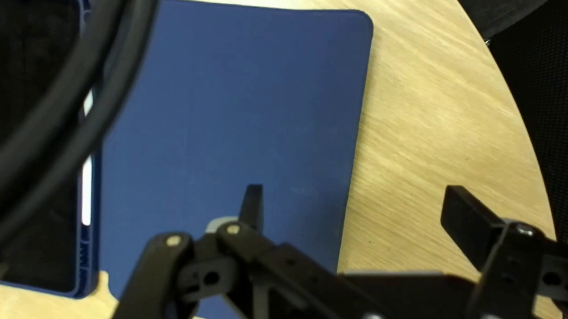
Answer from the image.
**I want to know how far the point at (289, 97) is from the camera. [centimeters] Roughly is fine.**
It's roughly 24 cm from the lens.

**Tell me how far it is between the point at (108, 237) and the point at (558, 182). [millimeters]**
~406 mm

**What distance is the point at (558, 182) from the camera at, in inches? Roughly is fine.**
I'd say 12 in.

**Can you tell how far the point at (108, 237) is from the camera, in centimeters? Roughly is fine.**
About 28 cm from the camera.

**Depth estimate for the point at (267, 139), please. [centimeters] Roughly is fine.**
25 cm, roughly.

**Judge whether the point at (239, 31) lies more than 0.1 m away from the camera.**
Yes.

